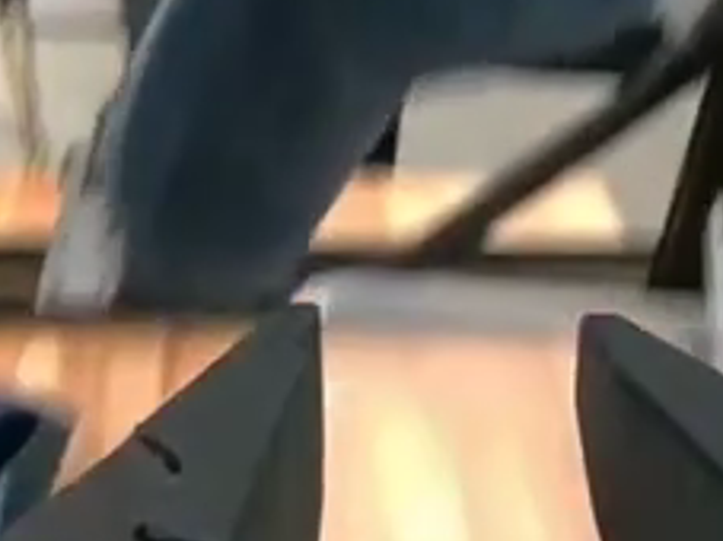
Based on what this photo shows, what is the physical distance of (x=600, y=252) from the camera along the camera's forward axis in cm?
75.2

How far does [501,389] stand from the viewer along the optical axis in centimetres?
66.1

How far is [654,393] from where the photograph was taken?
0.086m

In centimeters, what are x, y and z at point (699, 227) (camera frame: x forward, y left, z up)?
(69.6, -22.8, 3.0)

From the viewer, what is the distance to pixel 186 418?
8.0cm

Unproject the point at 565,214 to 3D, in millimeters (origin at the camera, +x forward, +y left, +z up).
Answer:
(787, -156, 44)

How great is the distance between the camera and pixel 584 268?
0.741 metres

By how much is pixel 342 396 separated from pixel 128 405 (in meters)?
0.128

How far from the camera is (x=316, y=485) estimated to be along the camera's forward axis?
0.099m

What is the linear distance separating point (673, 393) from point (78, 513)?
0.048 m

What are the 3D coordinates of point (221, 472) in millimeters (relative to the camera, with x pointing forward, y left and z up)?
(71, 9, -13)

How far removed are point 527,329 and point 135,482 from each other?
2.122 ft

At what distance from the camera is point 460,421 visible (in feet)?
2.088

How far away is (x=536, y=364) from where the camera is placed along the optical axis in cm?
67.9

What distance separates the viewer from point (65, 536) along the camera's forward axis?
0.208 feet

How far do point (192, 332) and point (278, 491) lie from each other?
0.611 meters
